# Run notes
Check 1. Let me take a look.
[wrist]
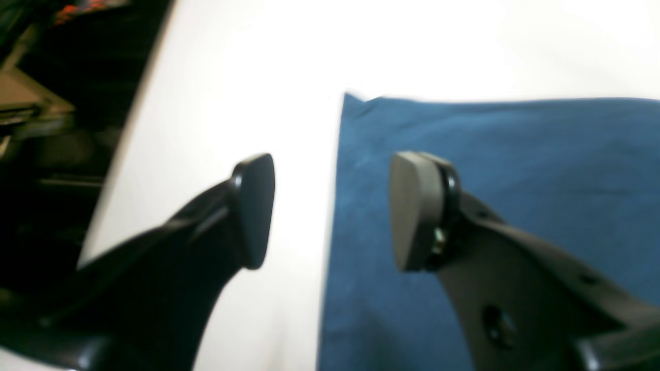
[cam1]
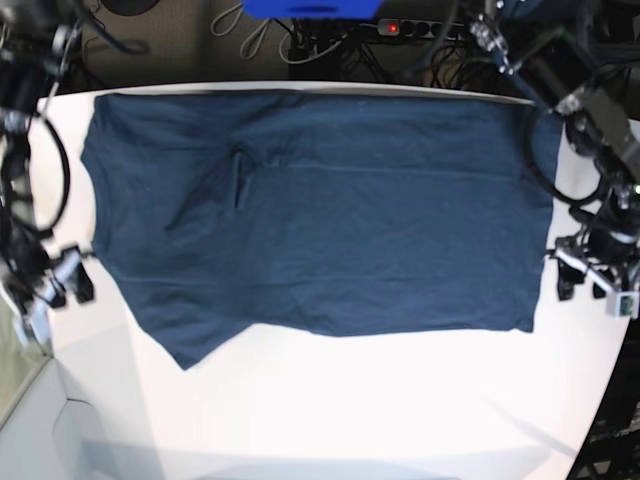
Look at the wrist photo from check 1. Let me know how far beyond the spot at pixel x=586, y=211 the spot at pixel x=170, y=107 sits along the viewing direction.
Around 87 millimeters
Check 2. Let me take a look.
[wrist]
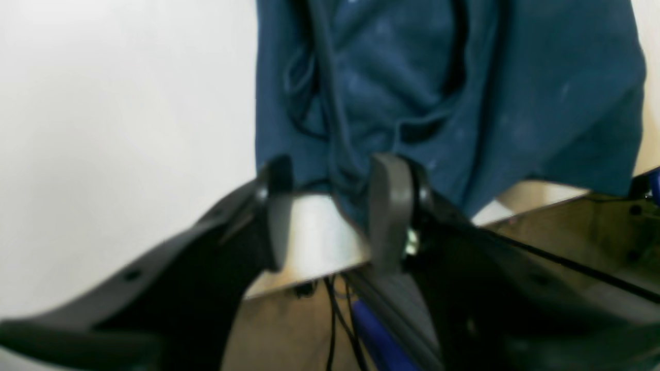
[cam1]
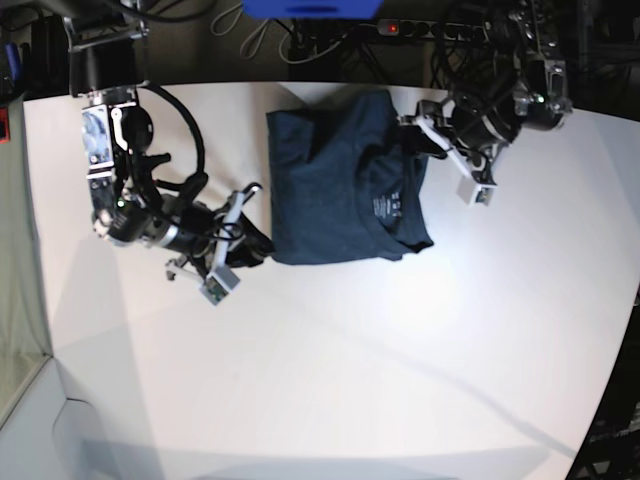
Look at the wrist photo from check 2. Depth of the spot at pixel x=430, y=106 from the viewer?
Around 145 millimeters
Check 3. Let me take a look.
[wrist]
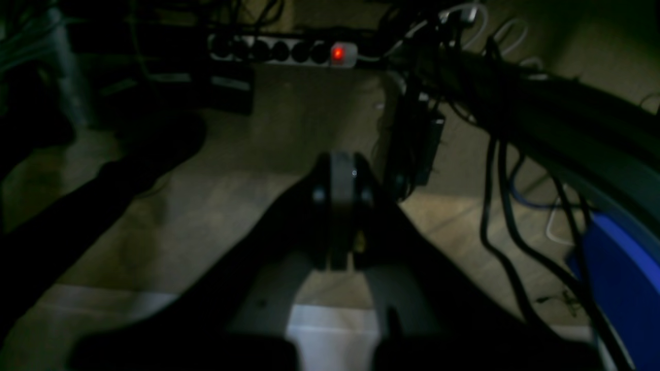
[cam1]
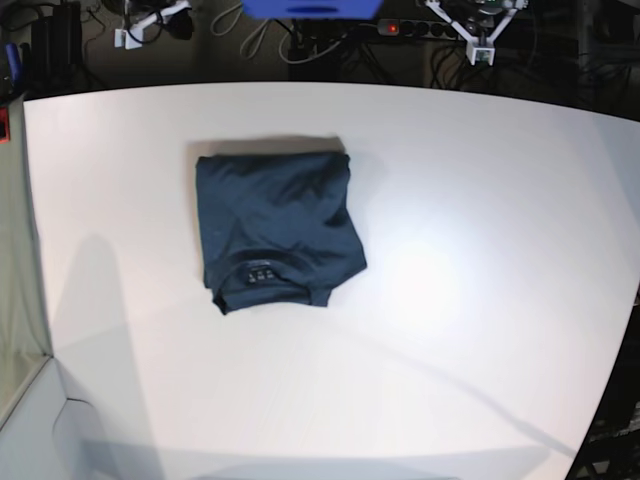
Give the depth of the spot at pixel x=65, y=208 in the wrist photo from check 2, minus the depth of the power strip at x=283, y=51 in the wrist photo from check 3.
-458 millimeters
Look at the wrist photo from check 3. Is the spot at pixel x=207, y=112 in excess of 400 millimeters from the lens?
Yes
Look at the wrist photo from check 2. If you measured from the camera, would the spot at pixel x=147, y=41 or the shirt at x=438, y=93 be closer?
The spot at pixel x=147, y=41
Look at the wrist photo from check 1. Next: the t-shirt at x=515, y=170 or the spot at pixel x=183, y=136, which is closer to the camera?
The t-shirt at x=515, y=170
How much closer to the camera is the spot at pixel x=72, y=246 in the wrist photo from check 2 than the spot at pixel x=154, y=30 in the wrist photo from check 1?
288 millimeters
